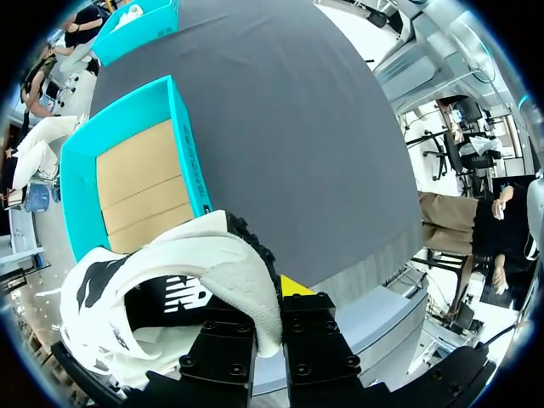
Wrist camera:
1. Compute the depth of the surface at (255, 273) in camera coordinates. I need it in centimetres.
8.5 centimetres
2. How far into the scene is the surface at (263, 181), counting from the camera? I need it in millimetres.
379 millimetres
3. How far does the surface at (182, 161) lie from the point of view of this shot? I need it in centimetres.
21.9 centimetres
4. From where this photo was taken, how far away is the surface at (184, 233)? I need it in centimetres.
11.9 centimetres
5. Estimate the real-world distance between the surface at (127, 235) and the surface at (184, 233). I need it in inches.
13.0 inches
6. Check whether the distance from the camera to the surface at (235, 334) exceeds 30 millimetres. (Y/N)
Y
